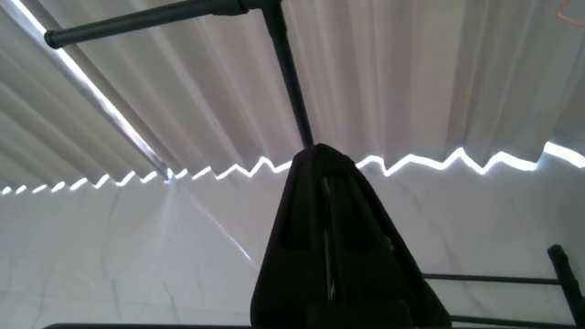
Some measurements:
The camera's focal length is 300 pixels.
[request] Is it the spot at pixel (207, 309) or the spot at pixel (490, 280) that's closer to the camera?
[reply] the spot at pixel (490, 280)
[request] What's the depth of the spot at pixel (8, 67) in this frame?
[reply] 118.6 cm
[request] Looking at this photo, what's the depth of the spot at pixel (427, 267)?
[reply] 114.3 cm
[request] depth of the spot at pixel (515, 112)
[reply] 119.4 cm
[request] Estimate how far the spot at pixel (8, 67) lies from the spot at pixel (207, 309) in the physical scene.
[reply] 129.4 cm
